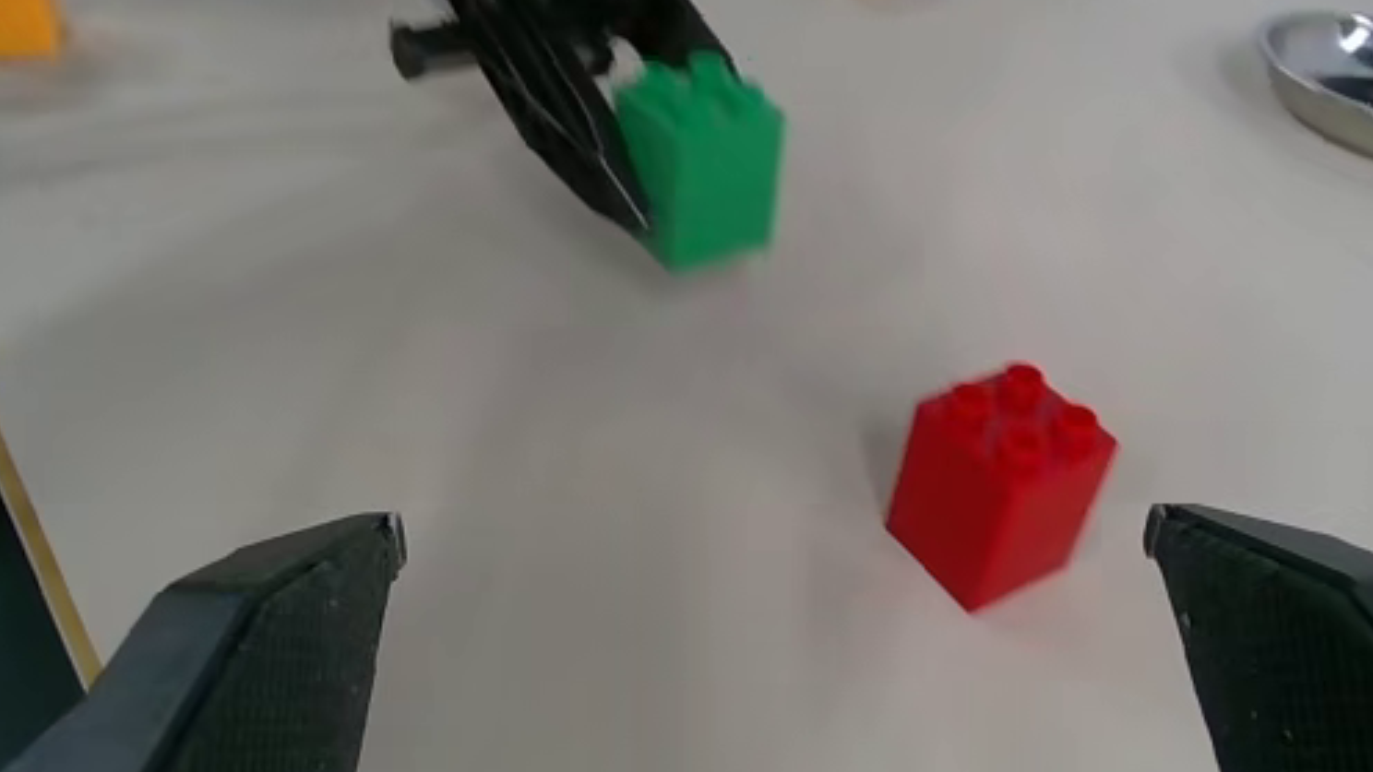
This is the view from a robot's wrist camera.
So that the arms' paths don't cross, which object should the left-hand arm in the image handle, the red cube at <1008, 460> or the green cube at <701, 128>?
The green cube.

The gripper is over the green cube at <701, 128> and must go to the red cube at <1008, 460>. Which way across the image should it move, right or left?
Right.

